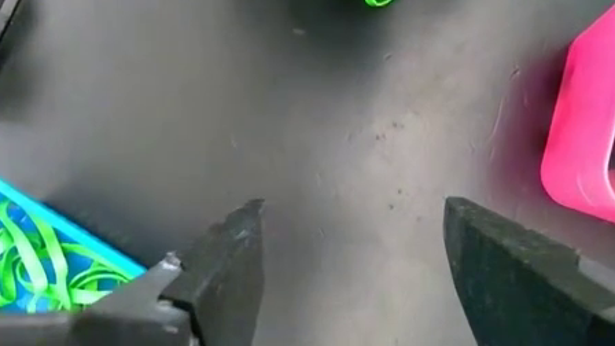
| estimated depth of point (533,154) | 10.7 in |
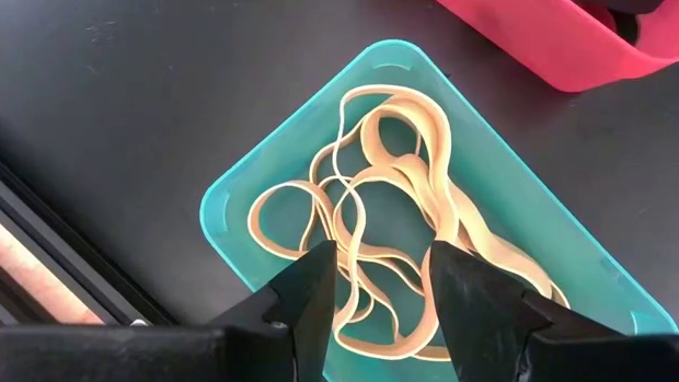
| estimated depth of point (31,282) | 9.0 in |
